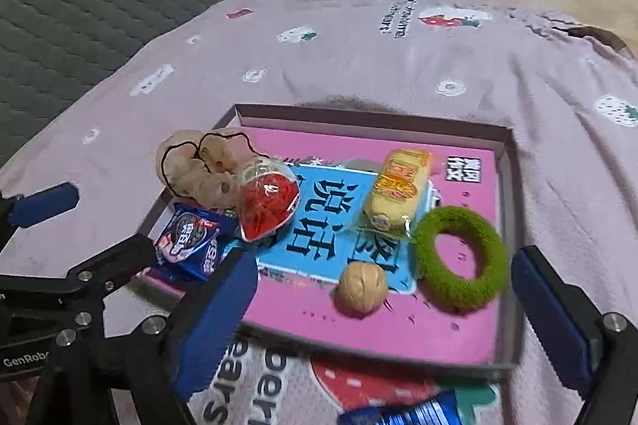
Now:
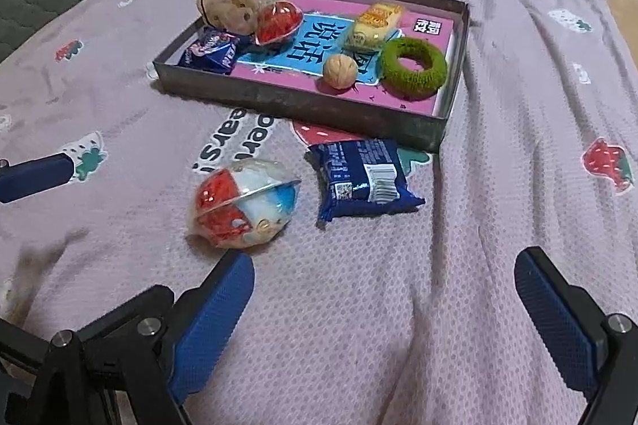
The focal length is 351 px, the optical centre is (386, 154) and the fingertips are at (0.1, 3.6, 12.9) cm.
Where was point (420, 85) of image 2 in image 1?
[476, 298]
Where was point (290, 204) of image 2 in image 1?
out of view
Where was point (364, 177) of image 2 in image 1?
out of view
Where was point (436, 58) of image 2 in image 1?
[490, 246]
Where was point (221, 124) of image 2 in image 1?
[219, 365]
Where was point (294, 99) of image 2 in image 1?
[311, 343]
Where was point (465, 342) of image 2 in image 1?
out of view
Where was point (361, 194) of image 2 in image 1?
out of view
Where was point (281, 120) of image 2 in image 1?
[296, 360]
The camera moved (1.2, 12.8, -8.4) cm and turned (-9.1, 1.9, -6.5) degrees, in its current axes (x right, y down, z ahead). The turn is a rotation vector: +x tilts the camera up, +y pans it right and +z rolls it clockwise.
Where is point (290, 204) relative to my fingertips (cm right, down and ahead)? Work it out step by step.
In image 1: out of view, so can't triangulate
Estimated depth ≈ 20.5 cm
Right of the camera ≈ -5.8 cm
Down from the camera ≈ 3.0 cm
From the fingertips = (right, down, depth) - fingertips = (-5.8, 3.0, 20.5) - (0.1, 3.6, 12.9) = (-5.9, -0.6, 7.6) cm
Would the fingertips close on that exact spot? no
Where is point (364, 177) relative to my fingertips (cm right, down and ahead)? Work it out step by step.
In image 1: out of view, so can't triangulate
Estimated depth ≈ 22.9 cm
Right of the camera = (x - centre x) · depth / focal length = (364 - 386) · 22.9 / 351 = -1.4 cm
Down from the camera = (y - centre y) · depth / focal length = (177 - 154) · 22.9 / 351 = 1.5 cm
From the fingertips = (right, down, depth) - fingertips = (-1.4, 1.5, 22.9) - (0.1, 3.6, 12.9) = (-1.5, -2.1, 10.0) cm
Would the fingertips close on that exact spot? no
